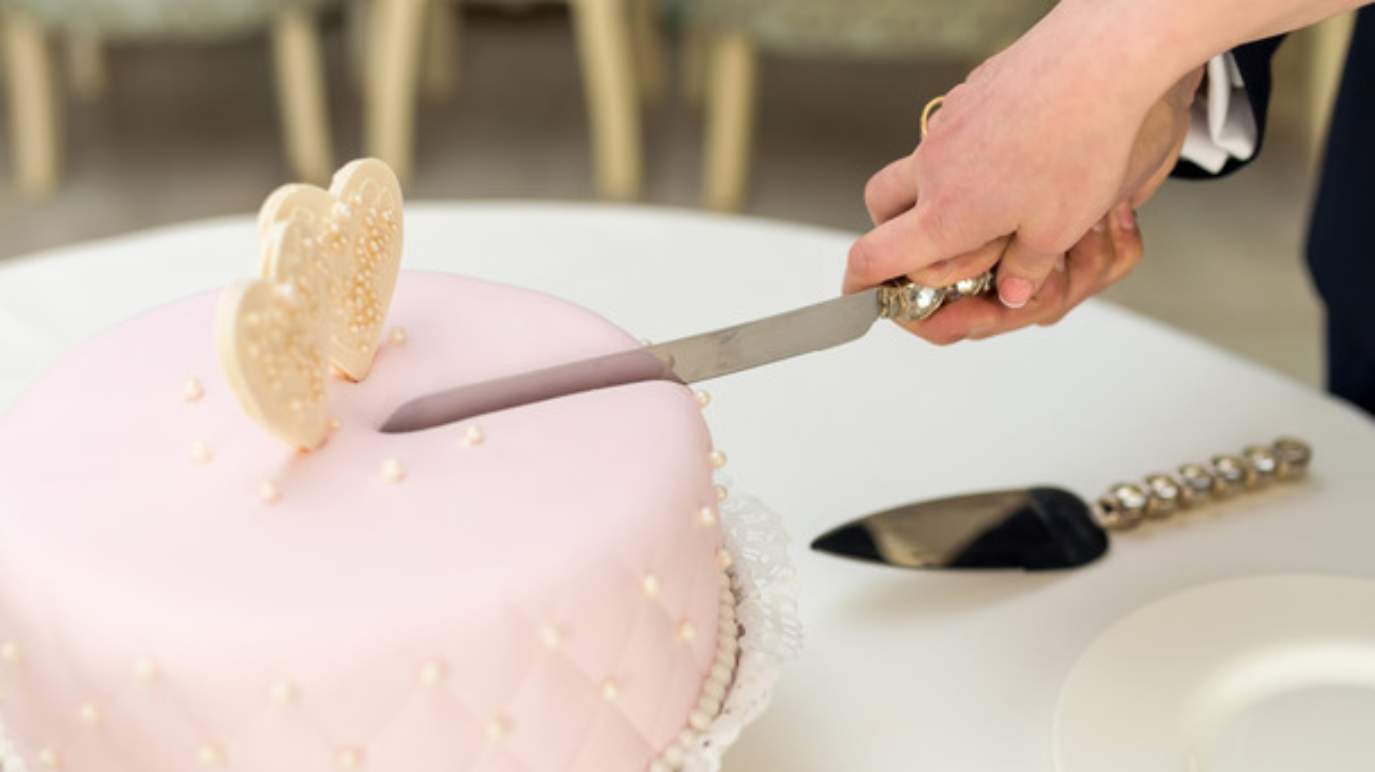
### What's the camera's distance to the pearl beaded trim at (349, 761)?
About 80.5 cm.

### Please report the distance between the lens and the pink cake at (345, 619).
The camera is 79.2 cm from the pink cake at (345, 619).

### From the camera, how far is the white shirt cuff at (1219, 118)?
Maybe 117.1 cm.

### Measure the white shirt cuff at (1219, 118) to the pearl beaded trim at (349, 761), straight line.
Straight line: 59.3 cm.

